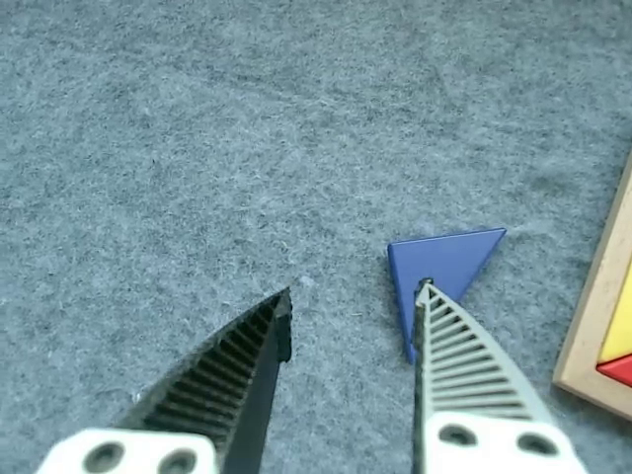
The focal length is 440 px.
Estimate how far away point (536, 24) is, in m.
0.214
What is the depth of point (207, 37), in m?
0.231
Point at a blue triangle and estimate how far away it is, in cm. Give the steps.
Position in the image: (439, 261)
Endpoints: (388, 245), (459, 297)
Span in pixels = sqrt((459 - 388)^2 + (297 - 245)^2) = 88 px
Real span ≈ 3.3 cm
Depth = focal length * real span / span in pixels = 440 * 3.3 / 88 = 16.5 cm
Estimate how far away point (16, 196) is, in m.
0.210
